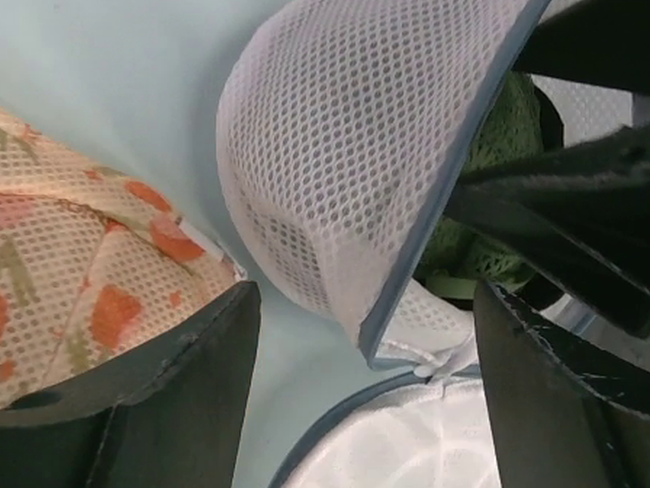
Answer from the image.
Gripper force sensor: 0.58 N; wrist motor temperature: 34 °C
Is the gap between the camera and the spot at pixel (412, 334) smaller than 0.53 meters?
Yes
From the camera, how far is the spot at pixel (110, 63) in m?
0.250
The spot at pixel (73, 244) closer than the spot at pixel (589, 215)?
No
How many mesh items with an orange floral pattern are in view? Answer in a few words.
Just one.
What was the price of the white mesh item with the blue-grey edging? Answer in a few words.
Can't tell from the photo.
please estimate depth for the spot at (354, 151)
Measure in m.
0.190
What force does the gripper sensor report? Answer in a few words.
0.58 N
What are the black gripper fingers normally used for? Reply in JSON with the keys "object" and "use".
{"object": "gripper fingers", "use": "grasping and holding objects"}
